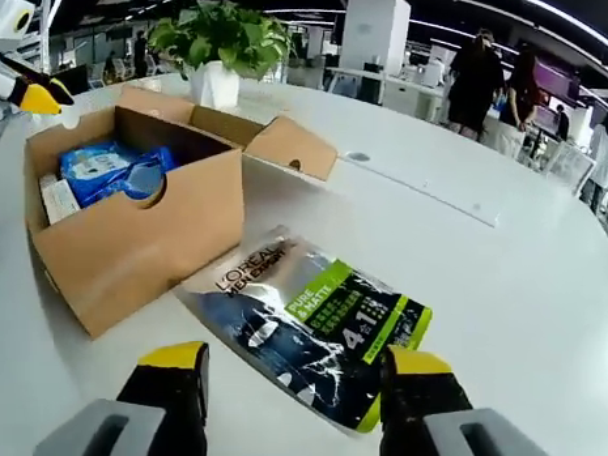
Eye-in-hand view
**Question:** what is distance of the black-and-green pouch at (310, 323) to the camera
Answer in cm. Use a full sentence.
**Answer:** The distance from the camera to the black-and-green pouch at (310, 323) is 18.5 centimetres.

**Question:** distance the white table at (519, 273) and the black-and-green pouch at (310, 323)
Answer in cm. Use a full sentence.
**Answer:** Taking depth into account, the white table at (519, 273) and the black-and-green pouch at (310, 323) are 26.2 centimetres apart.

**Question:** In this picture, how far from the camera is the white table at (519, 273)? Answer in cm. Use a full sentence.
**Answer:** In camera coordinates, the white table at (519, 273) has a depth of 25.3 centimetres.

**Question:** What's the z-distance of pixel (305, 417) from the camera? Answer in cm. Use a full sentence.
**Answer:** The photo places pixel (305, 417) at a depth of 13.2 centimetres.

